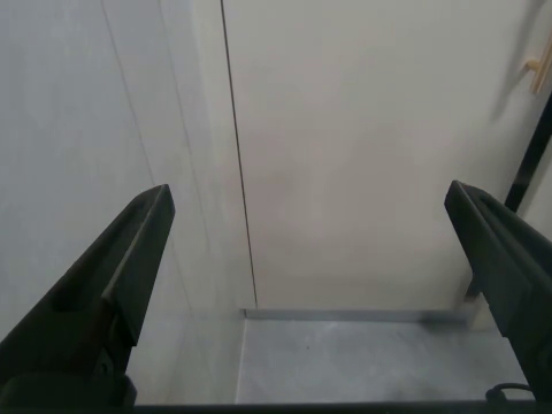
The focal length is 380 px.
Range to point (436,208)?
562 mm
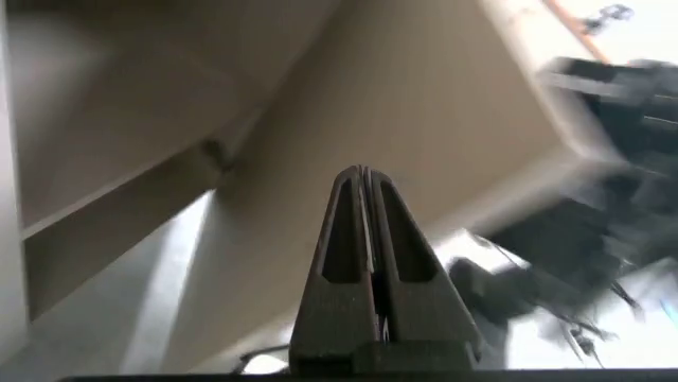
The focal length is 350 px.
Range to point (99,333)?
618 mm
